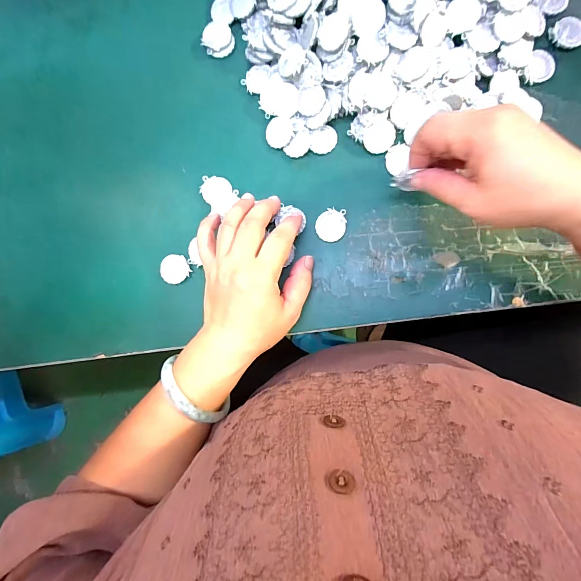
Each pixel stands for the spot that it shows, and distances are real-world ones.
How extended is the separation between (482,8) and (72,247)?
0.428 m

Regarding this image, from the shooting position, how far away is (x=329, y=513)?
0.157m

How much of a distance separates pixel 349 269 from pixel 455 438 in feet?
0.531

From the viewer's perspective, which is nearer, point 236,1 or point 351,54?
point 351,54

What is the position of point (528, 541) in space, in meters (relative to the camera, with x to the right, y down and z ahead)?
(0.099, 0.104, 0.140)

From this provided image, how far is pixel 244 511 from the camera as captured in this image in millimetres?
161

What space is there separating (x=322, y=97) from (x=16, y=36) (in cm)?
35.7

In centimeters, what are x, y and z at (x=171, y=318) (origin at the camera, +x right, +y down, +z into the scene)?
(-11.1, 2.6, 31.5)

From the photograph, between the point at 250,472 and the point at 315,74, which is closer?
the point at 250,472

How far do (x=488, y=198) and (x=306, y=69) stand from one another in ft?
0.648

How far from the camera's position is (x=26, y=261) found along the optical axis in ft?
1.111

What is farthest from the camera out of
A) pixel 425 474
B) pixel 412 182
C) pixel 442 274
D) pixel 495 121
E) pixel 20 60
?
pixel 20 60

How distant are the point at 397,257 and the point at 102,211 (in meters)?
0.290

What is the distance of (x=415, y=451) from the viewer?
7.12 inches

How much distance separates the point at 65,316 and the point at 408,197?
1.135 ft

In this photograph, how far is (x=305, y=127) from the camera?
309 millimetres

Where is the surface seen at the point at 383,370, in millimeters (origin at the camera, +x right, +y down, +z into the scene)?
(68, 59, 247)

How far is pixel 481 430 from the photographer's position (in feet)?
0.590

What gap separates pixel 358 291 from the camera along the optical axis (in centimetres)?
30.1

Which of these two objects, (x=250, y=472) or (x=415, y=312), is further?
(x=415, y=312)

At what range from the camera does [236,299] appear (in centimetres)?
26.0

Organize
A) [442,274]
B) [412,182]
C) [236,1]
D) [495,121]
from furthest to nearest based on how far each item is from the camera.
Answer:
[236,1] > [442,274] > [412,182] > [495,121]

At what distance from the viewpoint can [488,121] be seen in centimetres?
19.9
